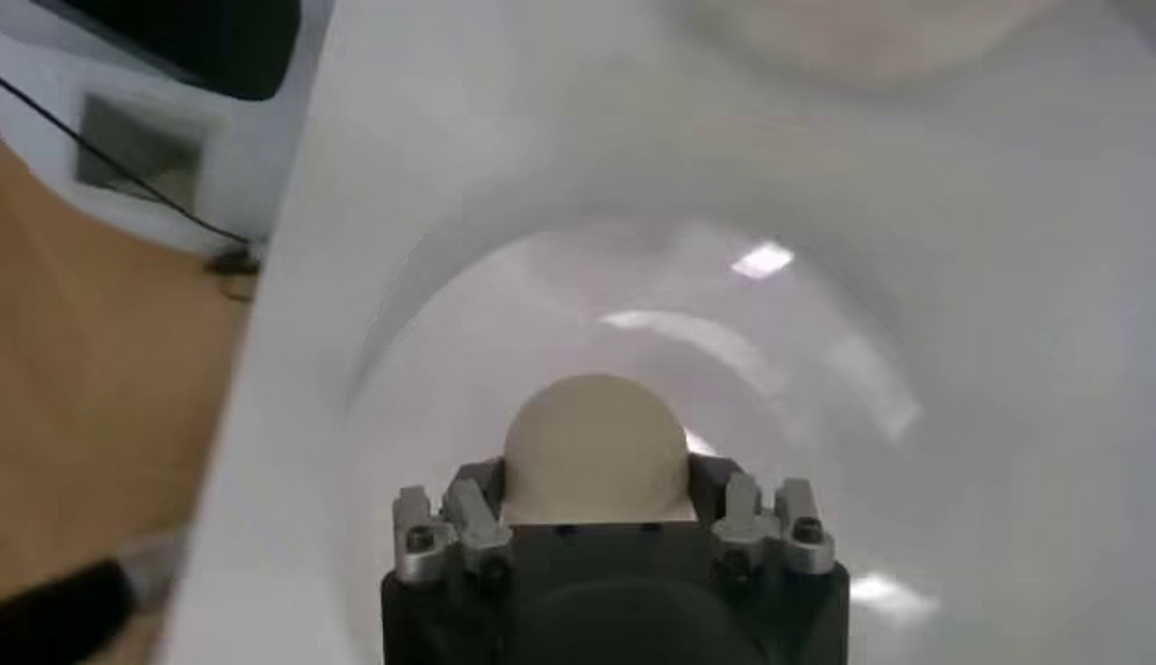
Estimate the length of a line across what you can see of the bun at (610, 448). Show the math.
True size ~ 7.1 cm
Edges: (505, 450), (687, 447)
Size in pixels = sqrt((687 - 505)**2 + (450 - 447)**2) = 182 px
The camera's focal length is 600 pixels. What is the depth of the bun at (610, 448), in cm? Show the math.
Depth = focal length * true size / size in pixels = 600 * 7.1 / 182 = 23.4 cm
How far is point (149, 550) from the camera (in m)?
0.958
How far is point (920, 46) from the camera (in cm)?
35.2
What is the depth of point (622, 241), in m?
0.317
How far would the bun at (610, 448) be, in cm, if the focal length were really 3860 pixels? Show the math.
Depth = focal length * true size / size in pixels = 3860 * 7.1 / 182 = 150.6 cm
